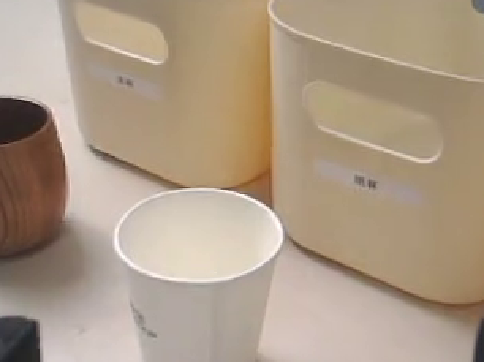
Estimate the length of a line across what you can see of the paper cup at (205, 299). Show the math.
Actual size ≈ 6.2 cm
Endpoints: (128, 282), (264, 313)
Apparent size = √((264 − 128)² + (313 − 282)²) = 139 px
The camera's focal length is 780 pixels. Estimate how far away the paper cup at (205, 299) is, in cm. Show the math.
Depth = focal length × actual size / apparent size = 780 × 6.2 / 139 = 34.8 cm
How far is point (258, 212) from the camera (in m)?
0.366
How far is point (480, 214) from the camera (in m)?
0.390
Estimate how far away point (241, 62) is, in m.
0.465
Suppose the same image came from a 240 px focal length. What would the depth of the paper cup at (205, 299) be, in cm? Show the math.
Depth = focal length × actual size / apparent size = 240 × 6.2 / 139 = 10.7 cm
